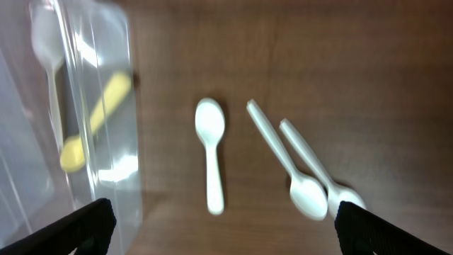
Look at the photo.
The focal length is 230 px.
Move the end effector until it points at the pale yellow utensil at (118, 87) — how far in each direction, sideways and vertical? Left by 11.7 centimeters, up by 0.6 centimeters.
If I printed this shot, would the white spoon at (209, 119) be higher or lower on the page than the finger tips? Higher.
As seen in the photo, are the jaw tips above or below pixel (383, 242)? Above.
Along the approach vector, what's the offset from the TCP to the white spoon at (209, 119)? 16.3 centimeters.
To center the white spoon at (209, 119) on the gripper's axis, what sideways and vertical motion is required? Left by 1.7 centimeters, down by 2.7 centimeters.
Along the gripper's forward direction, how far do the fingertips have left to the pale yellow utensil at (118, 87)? 17.4 centimeters.
